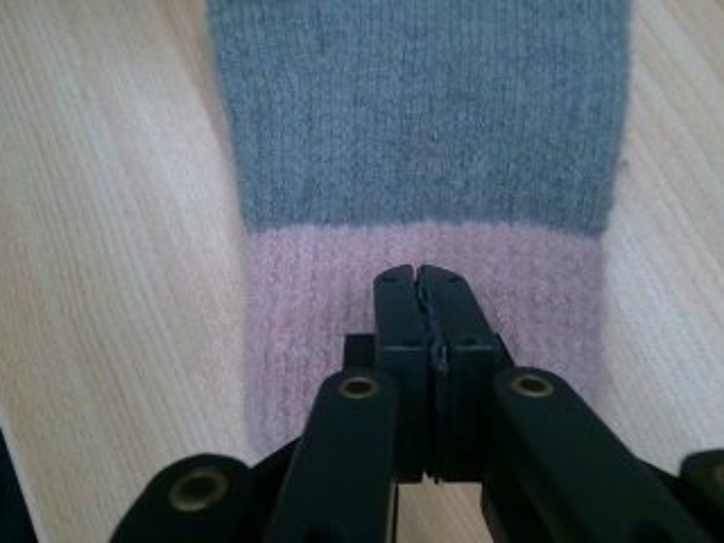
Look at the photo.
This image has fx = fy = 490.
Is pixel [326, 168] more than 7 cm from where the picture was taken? yes
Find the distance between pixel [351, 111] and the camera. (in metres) That's 0.125 m.
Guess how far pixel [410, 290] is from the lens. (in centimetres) It's roughly 9.1 cm from the lens.
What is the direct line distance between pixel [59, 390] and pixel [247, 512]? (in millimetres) I'd say 100 mm.
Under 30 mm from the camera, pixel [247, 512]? no
